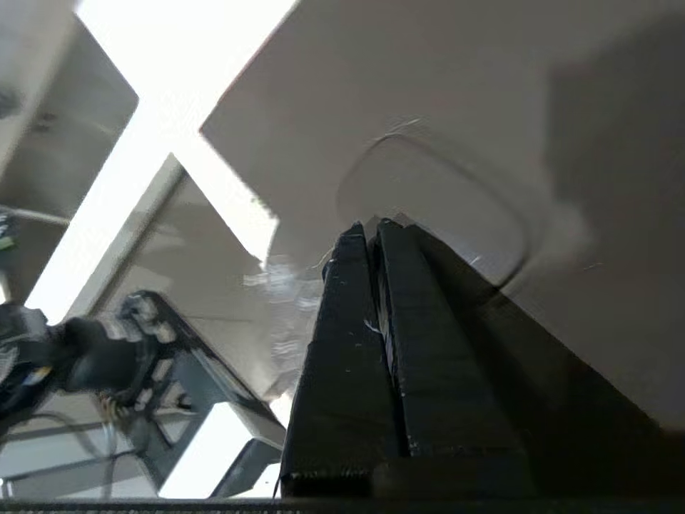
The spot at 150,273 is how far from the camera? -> 78.9 cm
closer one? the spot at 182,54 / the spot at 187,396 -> the spot at 187,396
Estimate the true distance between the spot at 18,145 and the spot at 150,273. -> 50.4 cm
